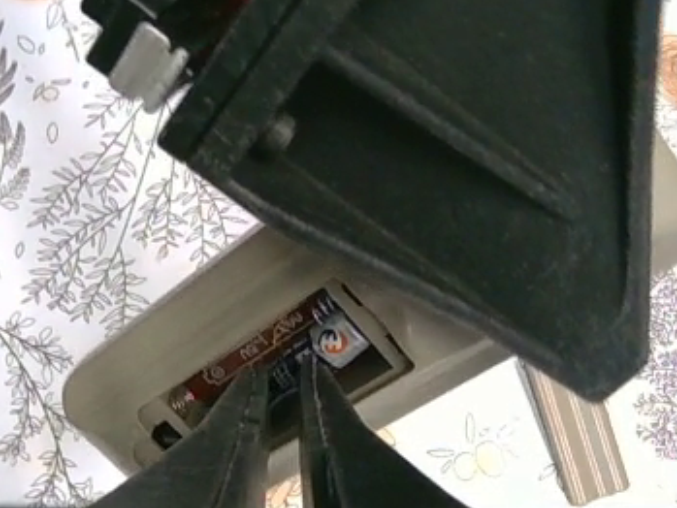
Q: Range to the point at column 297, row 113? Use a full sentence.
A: Relative to the camera, the point at column 297, row 113 sits at a depth of 10.6 cm.
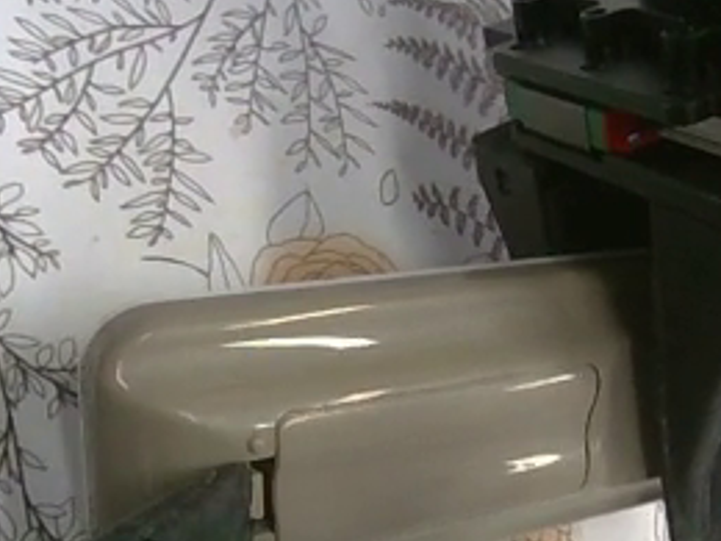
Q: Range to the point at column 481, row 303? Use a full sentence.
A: Relative to the camera, the point at column 481, row 303 sits at a depth of 16.6 cm.
